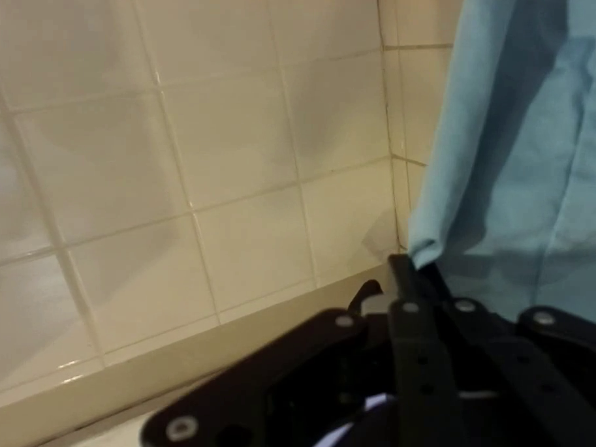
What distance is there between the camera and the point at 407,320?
11.8 cm

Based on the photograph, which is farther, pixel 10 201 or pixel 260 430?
pixel 10 201

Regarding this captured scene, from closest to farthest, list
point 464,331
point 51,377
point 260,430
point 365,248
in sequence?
point 260,430 → point 464,331 → point 51,377 → point 365,248

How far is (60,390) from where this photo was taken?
45.2cm

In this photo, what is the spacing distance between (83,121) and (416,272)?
33.4cm

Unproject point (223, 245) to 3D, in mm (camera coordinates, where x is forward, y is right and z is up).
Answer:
(480, -73, -22)

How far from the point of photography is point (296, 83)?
459mm

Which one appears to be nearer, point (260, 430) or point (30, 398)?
point (260, 430)

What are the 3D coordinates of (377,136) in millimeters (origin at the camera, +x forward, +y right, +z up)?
(520, 88, 96)

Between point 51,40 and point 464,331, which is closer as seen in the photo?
point 464,331

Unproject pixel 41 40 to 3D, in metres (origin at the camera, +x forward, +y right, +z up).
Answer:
(0.363, -0.187, 0.134)

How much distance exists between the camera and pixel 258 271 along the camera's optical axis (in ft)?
1.668

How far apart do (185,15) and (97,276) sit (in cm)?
23.5

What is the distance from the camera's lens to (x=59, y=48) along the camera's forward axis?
36.9cm

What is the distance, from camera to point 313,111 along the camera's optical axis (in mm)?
477

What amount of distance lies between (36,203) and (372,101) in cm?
32.7

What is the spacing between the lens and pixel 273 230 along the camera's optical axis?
501 millimetres

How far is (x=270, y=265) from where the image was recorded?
514mm

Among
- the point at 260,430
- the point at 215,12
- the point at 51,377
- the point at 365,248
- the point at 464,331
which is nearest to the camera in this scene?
the point at 260,430

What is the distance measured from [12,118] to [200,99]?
0.465 feet

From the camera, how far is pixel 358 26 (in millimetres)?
470

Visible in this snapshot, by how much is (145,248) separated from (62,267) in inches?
2.66

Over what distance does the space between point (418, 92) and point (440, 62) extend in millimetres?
42
